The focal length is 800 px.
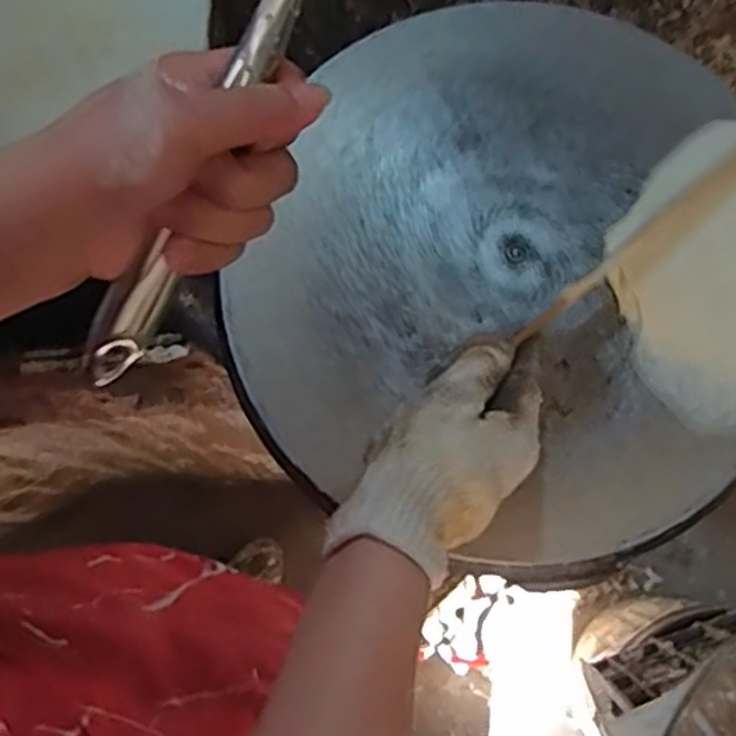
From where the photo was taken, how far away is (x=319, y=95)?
0.977ft

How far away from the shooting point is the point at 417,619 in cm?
35.8

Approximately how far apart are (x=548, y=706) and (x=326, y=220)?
1.046 metres

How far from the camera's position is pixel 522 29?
1.828ft

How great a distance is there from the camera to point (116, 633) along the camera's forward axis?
56.9 centimetres

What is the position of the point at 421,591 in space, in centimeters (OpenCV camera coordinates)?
(2.4, 10.1, 36.2)

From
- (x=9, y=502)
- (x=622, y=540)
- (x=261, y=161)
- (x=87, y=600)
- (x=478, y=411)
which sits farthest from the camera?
(x=9, y=502)

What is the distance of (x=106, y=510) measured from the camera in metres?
1.382

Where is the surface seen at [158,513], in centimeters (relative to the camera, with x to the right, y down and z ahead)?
(-35.4, 24.6, 137.7)

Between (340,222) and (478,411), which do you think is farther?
(340,222)

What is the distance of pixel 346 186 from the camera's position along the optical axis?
1.759 ft

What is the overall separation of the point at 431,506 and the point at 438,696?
104.7 centimetres

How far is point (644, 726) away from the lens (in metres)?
0.522

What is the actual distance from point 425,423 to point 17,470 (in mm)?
871

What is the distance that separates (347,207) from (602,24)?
22.4 centimetres

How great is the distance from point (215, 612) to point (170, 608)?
4.7cm

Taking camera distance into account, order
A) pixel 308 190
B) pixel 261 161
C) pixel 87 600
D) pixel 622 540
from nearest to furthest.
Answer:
pixel 261 161, pixel 622 540, pixel 308 190, pixel 87 600

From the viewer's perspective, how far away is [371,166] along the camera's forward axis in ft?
1.764

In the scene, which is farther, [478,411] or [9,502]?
[9,502]

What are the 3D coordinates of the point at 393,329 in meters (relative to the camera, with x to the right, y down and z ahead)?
(0.017, -0.025, 0.516)

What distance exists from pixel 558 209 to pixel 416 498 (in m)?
0.247

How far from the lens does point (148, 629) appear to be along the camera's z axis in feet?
1.983

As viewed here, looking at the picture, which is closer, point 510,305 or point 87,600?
point 510,305
